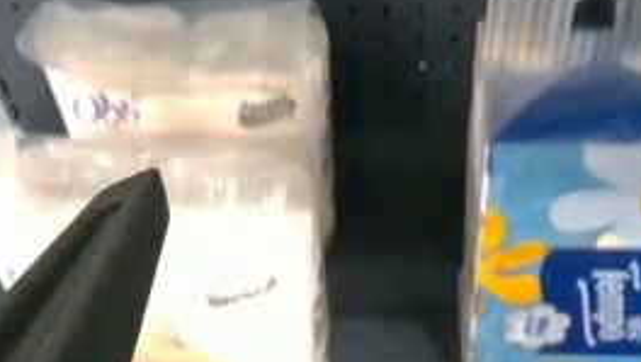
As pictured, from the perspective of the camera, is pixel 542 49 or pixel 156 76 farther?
pixel 156 76

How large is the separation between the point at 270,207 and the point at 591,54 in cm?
16.0

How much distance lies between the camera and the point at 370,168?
0.610 metres

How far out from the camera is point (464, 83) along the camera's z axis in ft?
1.974

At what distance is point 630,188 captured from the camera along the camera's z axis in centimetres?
34.0

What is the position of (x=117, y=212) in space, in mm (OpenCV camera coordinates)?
(-28, 5, 115)

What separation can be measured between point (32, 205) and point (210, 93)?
120mm

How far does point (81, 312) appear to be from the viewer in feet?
0.317

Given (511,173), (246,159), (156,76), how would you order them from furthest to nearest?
(156,76)
(246,159)
(511,173)

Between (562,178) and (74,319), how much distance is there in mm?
280

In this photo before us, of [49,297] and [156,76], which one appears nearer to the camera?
[49,297]

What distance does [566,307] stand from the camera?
398 millimetres

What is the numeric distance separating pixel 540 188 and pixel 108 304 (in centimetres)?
27.0

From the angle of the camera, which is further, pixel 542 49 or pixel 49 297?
pixel 542 49

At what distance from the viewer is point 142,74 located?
0.465 metres

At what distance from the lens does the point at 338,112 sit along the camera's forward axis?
636 millimetres

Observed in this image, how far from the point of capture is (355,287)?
53.3 cm

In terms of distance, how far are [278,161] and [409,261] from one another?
0.187m

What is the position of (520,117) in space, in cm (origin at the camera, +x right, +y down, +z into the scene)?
(8.6, -2.7, 33.6)

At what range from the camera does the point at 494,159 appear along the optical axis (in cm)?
33.6

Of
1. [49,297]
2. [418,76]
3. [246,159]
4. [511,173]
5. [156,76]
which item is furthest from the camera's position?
[418,76]

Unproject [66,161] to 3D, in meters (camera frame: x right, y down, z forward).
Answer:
(-0.121, -0.009, 0.405)

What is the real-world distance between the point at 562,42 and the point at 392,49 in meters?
0.248
